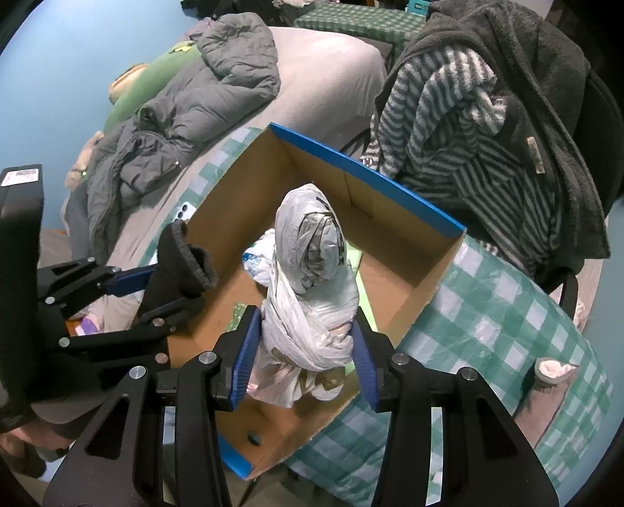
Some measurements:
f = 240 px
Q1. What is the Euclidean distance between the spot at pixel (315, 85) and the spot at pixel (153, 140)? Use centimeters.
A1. 64 centimeters

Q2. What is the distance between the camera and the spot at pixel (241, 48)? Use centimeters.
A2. 73 centimeters

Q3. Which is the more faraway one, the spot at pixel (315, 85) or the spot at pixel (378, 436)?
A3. the spot at pixel (315, 85)

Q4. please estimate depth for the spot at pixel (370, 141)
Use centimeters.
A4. 43 centimeters

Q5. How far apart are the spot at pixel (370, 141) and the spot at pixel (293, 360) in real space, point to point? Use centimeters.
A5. 45 centimeters

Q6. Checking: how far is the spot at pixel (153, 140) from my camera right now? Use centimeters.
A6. 72 centimeters

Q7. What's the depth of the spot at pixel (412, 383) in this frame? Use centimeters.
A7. 6 centimeters

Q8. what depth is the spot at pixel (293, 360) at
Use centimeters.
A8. 11 centimeters

